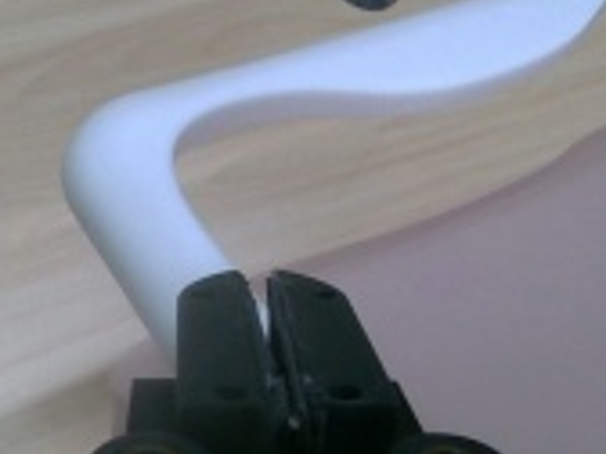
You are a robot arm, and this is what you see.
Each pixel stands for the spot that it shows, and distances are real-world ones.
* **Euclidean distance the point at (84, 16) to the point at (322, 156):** 13.7 centimetres.
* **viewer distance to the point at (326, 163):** 40.8 centimetres.
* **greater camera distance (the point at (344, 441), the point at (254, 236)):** The point at (254, 236).
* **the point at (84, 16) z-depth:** 38.0 centimetres.
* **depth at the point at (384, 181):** 41.8 centimetres.
